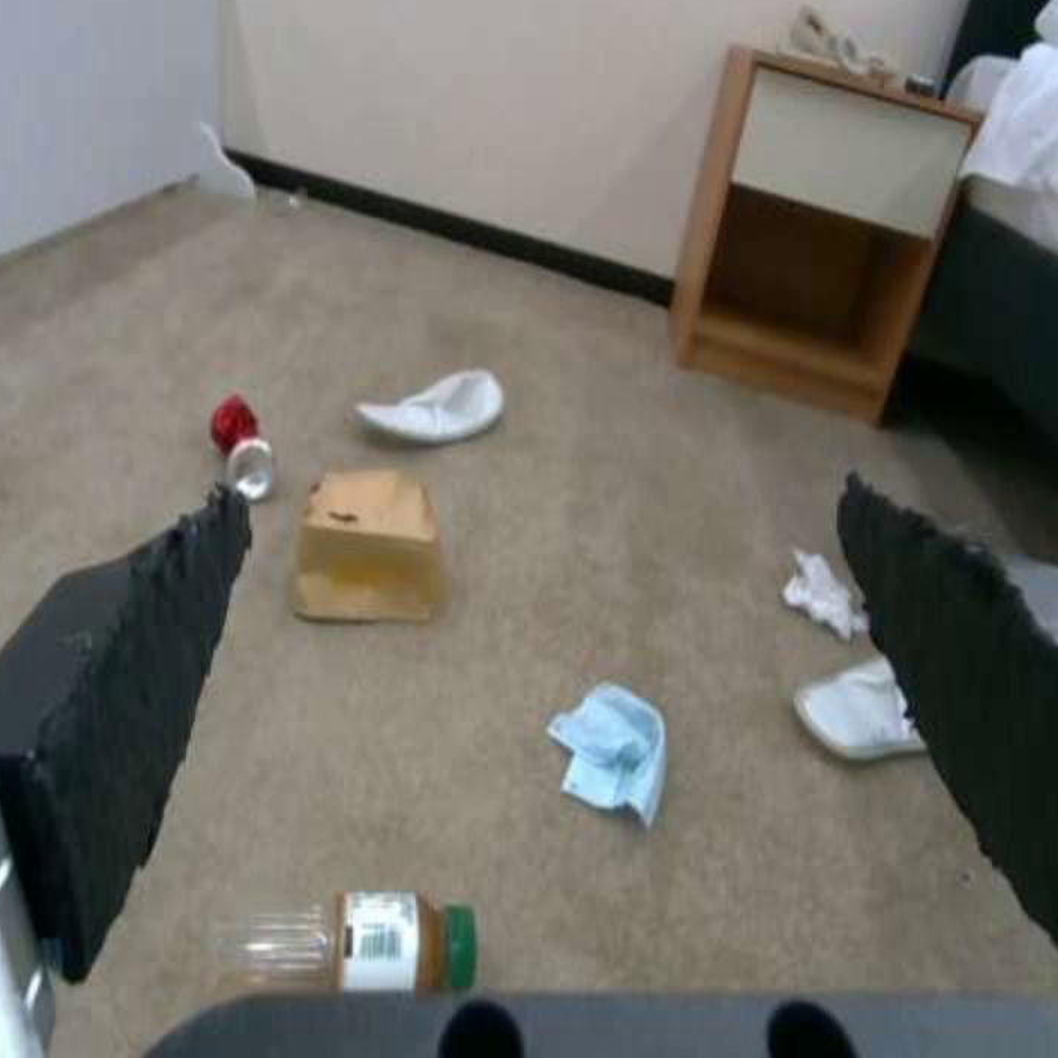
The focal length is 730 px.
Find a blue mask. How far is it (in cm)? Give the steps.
Location: (613, 746)
Edge pixels: (548, 726), (667, 767)
Span in the image = sqrt((667 - 548)**2 + (767 - 726)**2) = 126 px
Real span ~ 11.0 cm
Distance = focal length * real span / span in the image = 730 * 11.0 / 126 = 63.7 cm
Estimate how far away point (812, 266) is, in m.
1.542
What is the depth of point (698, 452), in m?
1.172
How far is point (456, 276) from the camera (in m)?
1.546
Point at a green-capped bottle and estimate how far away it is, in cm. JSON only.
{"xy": [369, 943], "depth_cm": 45.3}
